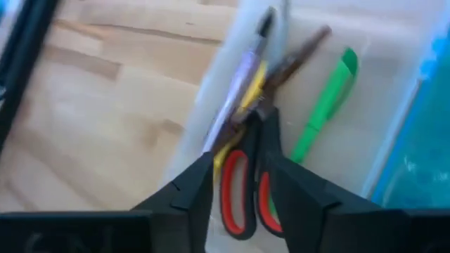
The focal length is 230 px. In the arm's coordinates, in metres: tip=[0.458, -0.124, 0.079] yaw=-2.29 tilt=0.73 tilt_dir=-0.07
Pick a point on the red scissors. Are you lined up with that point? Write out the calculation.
Red scissors: pixel (246, 186)
Going straight down, the gripper lands at: (288, 169)
Gap right in the image ~ -0.025 m
Gap up in the image ~ -0.013 m
Image right, in the arm's axes = (cos(yaw), sin(yaw)) = (cos(-2.29), sin(-2.29)) = (-0.659, -0.752)
Image up, in the arm's axes = (-sin(yaw), cos(yaw)) = (0.752, -0.659)
Move = gap right * image right + gap up * image up = -0.025 * (-0.659, -0.752) + (-0.013) * (0.752, -0.659) = (0.007, 0.027) m
New position = tip + move = (0.458, -0.124) + (0.007, 0.027) = (0.465, -0.097) m
Length of the move = sqrt(0.007**2 + 0.027**2) = 0.028 m
Lined up (within 0.02 m)? 0.028 >= 0.02, so no
